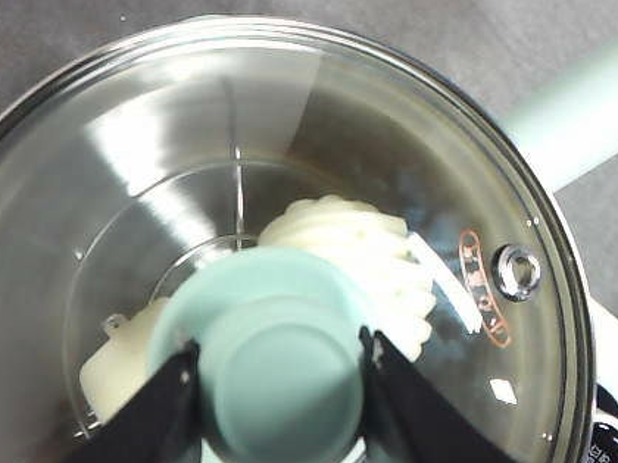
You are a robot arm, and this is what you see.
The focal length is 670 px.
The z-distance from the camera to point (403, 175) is 174 mm.
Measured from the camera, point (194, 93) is 160 mm away.
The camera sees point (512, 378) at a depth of 165 mm.
